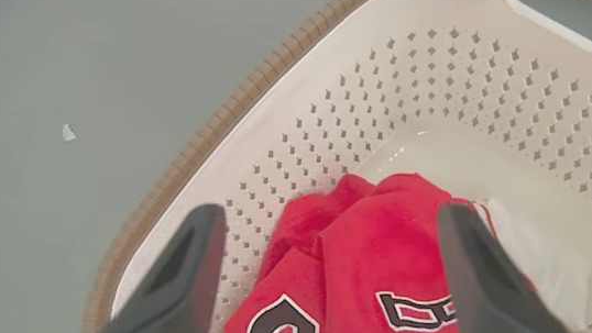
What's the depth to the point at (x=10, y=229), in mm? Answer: around 467 millimetres
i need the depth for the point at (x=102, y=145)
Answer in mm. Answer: around 482 millimetres
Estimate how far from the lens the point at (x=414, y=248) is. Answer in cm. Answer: around 32.3 centimetres
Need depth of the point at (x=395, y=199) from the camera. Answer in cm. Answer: around 32.9 centimetres
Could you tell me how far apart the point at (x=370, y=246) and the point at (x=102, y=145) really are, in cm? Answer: around 27.2 centimetres
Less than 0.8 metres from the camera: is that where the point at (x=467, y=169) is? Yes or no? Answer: yes
